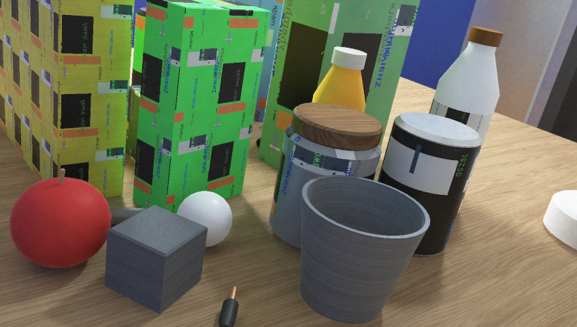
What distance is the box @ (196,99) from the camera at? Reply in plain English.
Somewhere near 39.6 centimetres.
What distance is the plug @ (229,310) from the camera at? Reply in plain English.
Somewhere near 31.8 centimetres.
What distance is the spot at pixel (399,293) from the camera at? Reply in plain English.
Somewhere near 38.6 centimetres.
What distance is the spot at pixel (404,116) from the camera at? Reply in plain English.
Somewhere near 43.6 centimetres.
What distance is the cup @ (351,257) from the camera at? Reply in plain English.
Somewhere near 31.3 centimetres.
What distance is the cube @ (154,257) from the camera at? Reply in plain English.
Somewhere near 30.5 centimetres.
